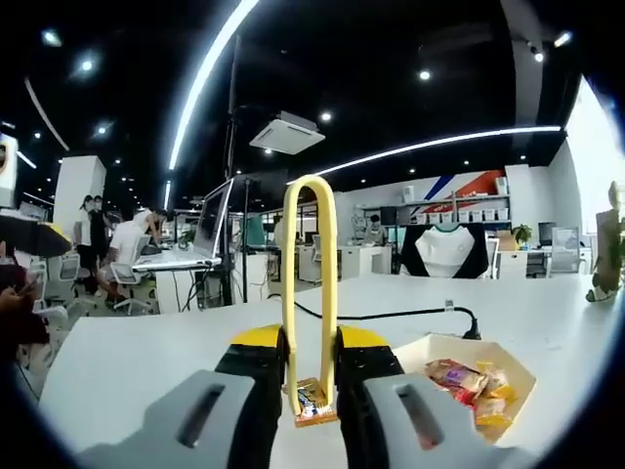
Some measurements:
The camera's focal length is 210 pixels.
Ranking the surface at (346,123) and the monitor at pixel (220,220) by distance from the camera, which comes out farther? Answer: surface at (346,123)
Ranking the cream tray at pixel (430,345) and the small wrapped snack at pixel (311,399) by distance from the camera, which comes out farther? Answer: cream tray
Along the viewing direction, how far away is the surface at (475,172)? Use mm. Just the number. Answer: 3562
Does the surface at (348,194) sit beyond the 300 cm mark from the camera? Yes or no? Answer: Yes.
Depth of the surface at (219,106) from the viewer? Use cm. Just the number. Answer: 238.8
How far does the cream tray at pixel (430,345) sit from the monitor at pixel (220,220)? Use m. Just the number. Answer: 0.570
